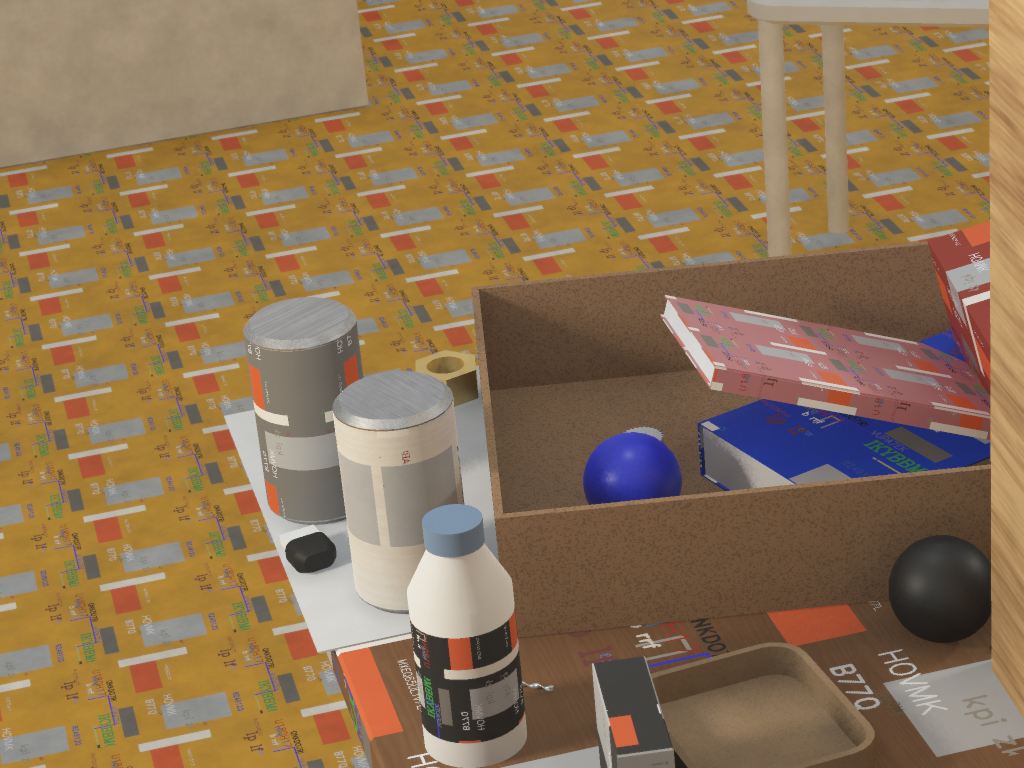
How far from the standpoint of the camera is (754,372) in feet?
4.77

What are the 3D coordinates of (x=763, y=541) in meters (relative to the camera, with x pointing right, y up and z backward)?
(0.135, -0.085, -1.424)

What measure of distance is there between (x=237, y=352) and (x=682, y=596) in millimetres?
2007

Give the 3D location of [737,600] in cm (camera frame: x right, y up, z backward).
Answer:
(12.2, -11.7, -144.0)

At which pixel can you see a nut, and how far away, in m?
(453,373), 1.692 m

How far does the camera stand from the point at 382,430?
1.42m

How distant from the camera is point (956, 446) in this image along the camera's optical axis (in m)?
1.51

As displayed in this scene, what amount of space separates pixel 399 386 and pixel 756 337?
225 mm

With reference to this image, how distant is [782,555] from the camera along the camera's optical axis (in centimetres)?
142.9

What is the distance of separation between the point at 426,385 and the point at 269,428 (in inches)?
5.45

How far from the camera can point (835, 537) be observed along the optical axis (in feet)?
4.68

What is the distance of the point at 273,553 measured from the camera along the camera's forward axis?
291.9 centimetres

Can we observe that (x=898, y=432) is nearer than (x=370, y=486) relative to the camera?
No

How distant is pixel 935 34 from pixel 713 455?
109.58 inches

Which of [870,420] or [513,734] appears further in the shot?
[870,420]

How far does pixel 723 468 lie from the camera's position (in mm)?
1560

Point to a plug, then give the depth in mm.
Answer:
[308,549], 1516 mm

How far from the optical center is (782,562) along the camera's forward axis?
1.43 meters

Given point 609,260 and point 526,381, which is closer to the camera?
point 526,381
